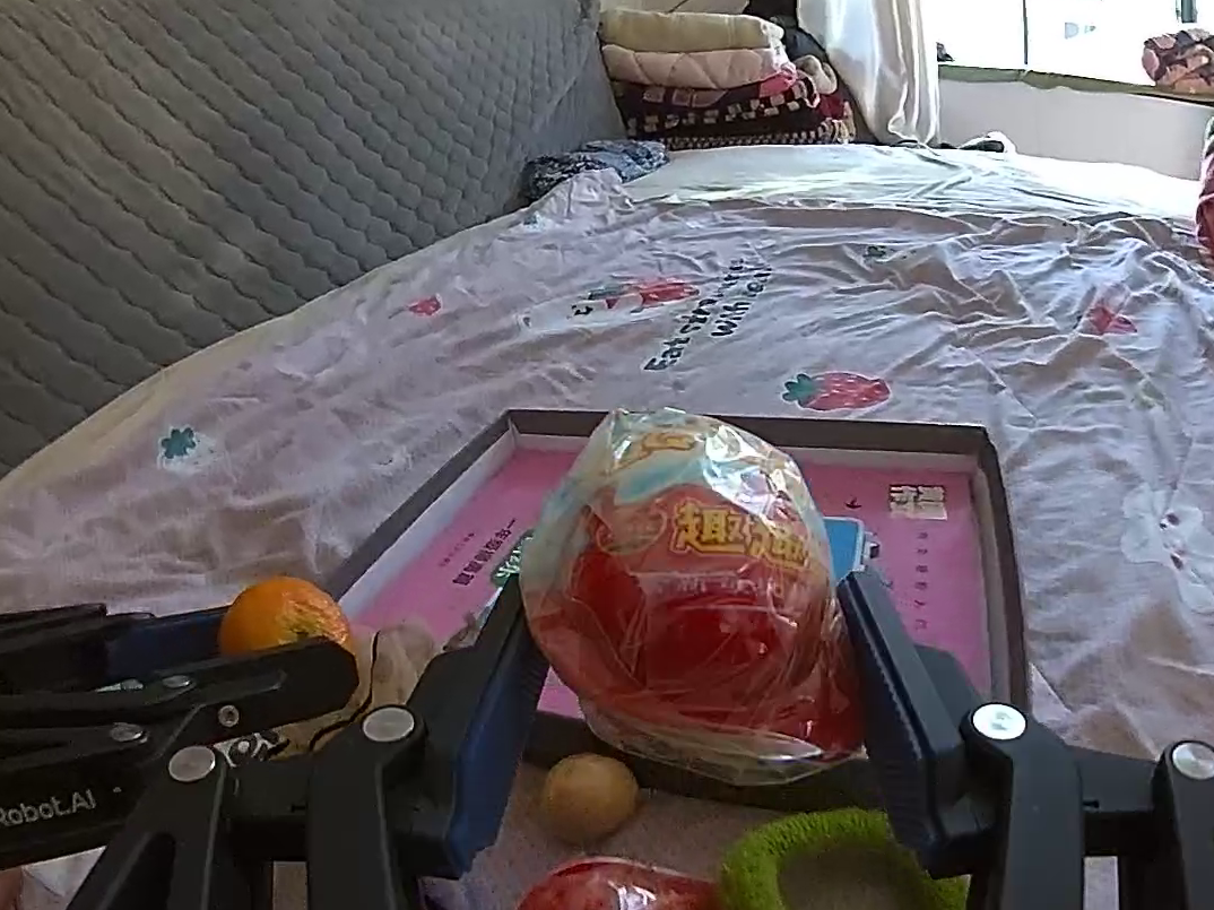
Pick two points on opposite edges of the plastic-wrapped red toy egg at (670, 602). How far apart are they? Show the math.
Actual size ≈ 4.5 cm
Edges: (534, 632), (828, 568)
Size in the image = √((828 − 534)² + (632 − 568)²) = 301 px
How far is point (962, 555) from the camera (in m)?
0.31
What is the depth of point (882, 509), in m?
0.36
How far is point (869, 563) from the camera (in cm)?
31.9
